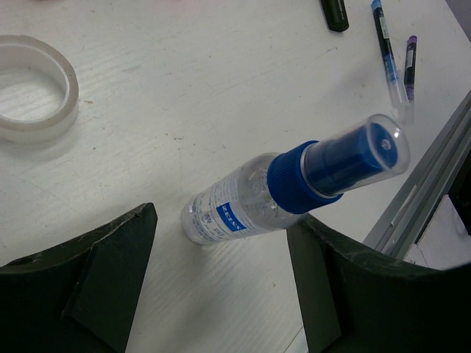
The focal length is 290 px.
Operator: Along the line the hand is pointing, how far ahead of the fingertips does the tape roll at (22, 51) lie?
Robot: 61 millimetres along the approach axis.
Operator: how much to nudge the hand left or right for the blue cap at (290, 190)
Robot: Maybe 25 millimetres right.
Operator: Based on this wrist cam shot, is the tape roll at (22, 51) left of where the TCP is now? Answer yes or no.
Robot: Yes.
